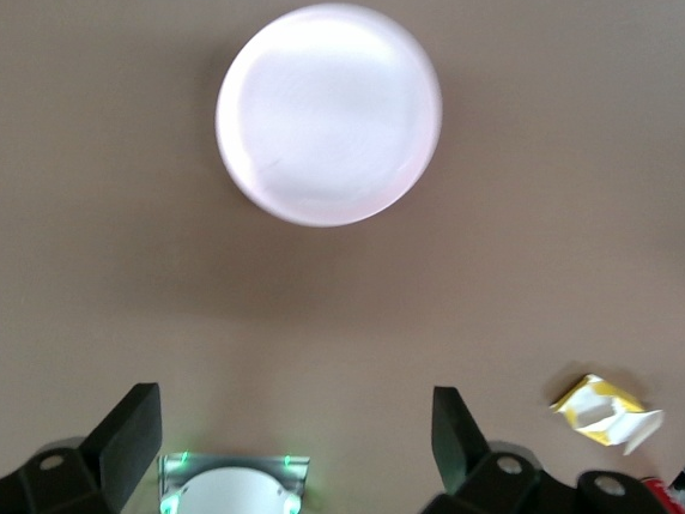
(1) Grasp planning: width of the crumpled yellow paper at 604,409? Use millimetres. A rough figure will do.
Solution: 77mm
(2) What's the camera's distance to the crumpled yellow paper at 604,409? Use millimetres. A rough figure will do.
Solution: 579mm
